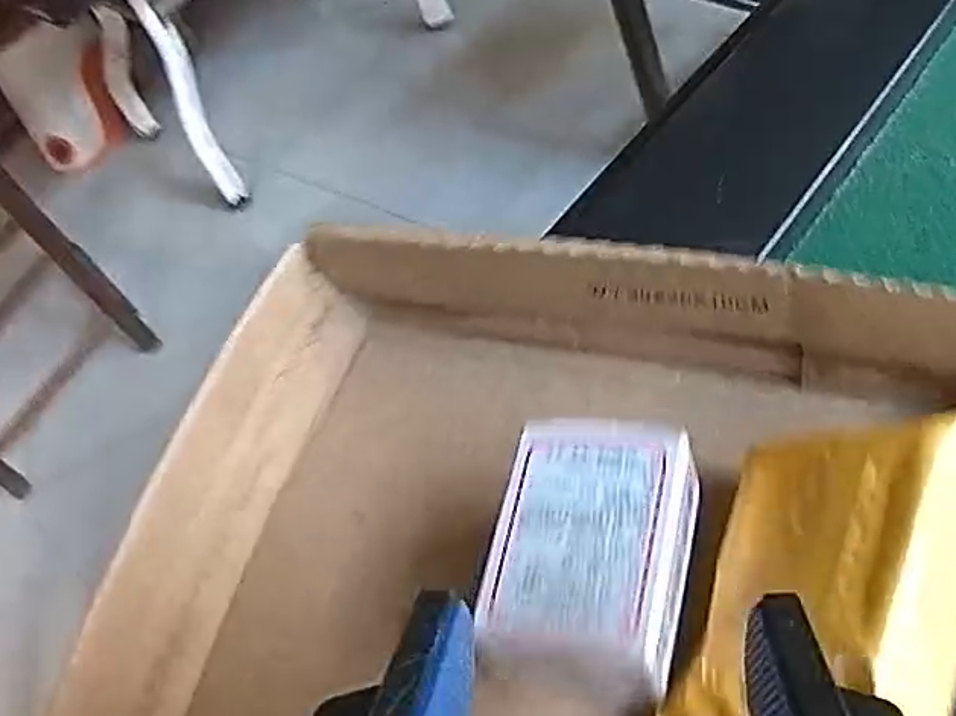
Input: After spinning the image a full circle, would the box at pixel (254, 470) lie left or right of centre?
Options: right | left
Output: left
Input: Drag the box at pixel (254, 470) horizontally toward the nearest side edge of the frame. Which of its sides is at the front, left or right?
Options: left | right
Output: left
